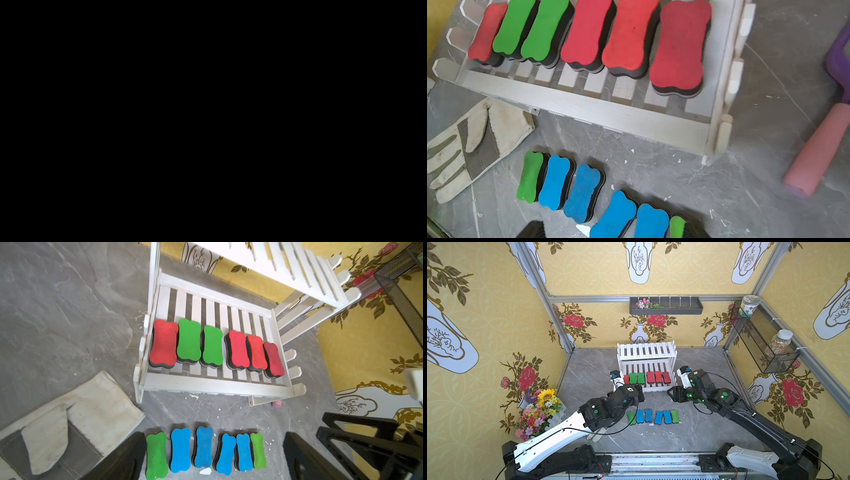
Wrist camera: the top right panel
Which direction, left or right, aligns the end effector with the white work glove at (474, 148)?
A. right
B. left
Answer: B
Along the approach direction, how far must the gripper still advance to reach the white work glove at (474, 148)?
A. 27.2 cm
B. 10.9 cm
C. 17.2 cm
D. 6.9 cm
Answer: A
